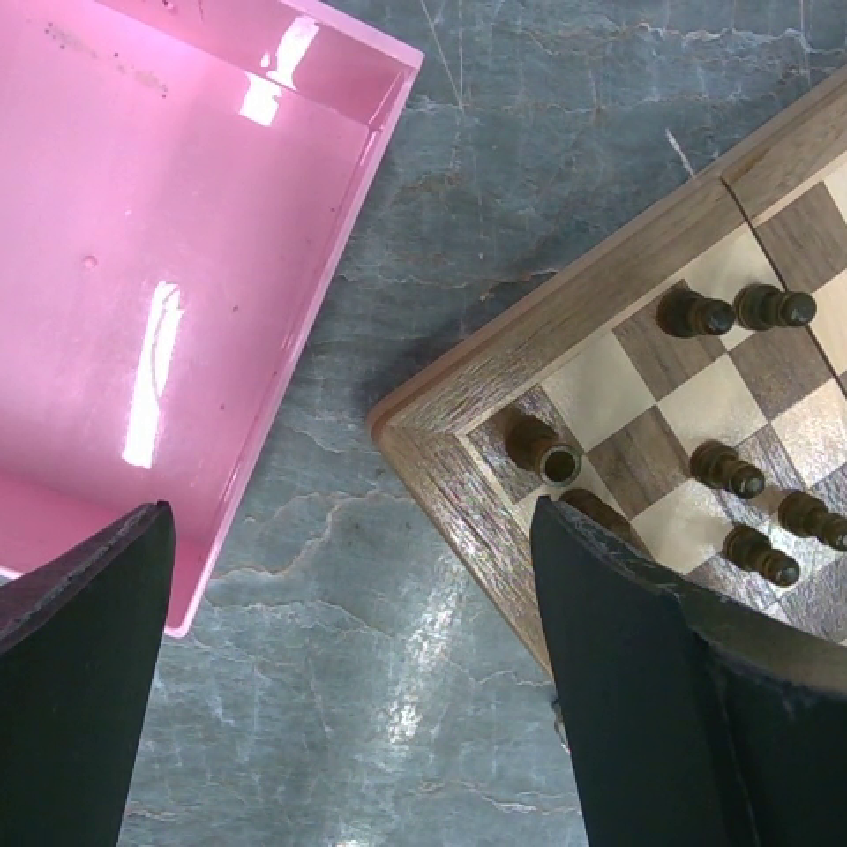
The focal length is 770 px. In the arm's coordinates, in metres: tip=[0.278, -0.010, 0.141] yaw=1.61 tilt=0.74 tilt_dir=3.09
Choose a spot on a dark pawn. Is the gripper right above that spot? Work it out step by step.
Dark pawn: at (752, 554)
Spot straight below the gripper: (323, 425)
Error right in the image ≈ 0.148 m
Error up in the image ≈ -0.043 m
Image right, in the arm's axes = (cos(yaw), sin(yaw)) = (cos(1.61), sin(1.61)) = (-0.039, 0.999)
Image up, in the arm's axes = (-sin(yaw), cos(yaw)) = (-0.999, -0.039)
Move = error right × image right + error up × image up = 0.148 × (-0.039, 0.999) + (-0.043) × (-0.999, -0.039) = (0.037, 0.150) m
Target = tip + move = (0.278, -0.010) + (0.037, 0.150) = (0.315, 0.140) m
Length of the move = √(0.037² + 0.150²) = 0.154 m
Lined up (within 0.02 m)? 0.154 ≥ 0.02, so no
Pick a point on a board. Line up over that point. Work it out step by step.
Board: at (637, 392)
Spot straight below the gripper: (323, 425)
Error right in the image ≈ 0.107 m
Error up in the image ≈ 0.014 m
Image right, in the arm's axes = (cos(yaw), sin(yaw)) = (cos(1.61), sin(1.61)) = (-0.039, 0.999)
Image up, in the arm's axes = (-sin(yaw), cos(yaw)) = (-0.999, -0.039)
Move = error right × image right + error up × image up = 0.107 × (-0.039, 0.999) + 0.014 × (-0.999, -0.039) = (-0.018, 0.106) m
Target = tip + move = (0.278, -0.010) + (-0.018, 0.106) = (0.260, 0.096) m
Length of the move = √((-0.018)² + 0.106²) = 0.108 m
Lined up before moving (within 0.02 m)? 0.108 ≥ 0.02, so no
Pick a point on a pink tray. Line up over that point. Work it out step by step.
Pink tray: at (29, 194)
Spot straight below the gripper: (323, 425)
Error right in the image ≈ -0.097 m
Error up in the image ≈ 0.079 m
Image right, in the arm's axes = (cos(yaw), sin(yaw)) = (cos(1.61), sin(1.61)) = (-0.039, 0.999)
Image up, in the arm's axes = (-sin(yaw), cos(yaw)) = (-0.999, -0.039)
Move = error right × image right + error up × image up = -0.097 × (-0.039, 0.999) + 0.079 × (-0.999, -0.039) = (-0.075, -0.100) m
Target = tip + move = (0.278, -0.010) + (-0.075, -0.100) = (0.203, -0.110) m
Length of the move = √((-0.075)² + (-0.100)²) = 0.125 m
Lined up before moving (within 0.02 m)? 0.125 ≥ 0.02, so no
